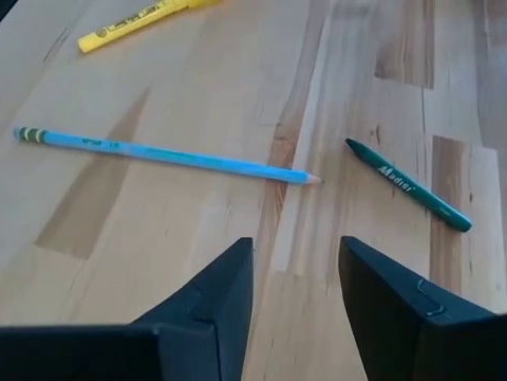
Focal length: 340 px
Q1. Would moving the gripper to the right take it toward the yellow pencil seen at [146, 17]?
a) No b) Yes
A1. a)

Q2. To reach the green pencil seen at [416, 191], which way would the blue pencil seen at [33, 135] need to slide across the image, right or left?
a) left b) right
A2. b)

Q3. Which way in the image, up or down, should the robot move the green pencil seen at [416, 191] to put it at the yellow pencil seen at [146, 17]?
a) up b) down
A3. a)

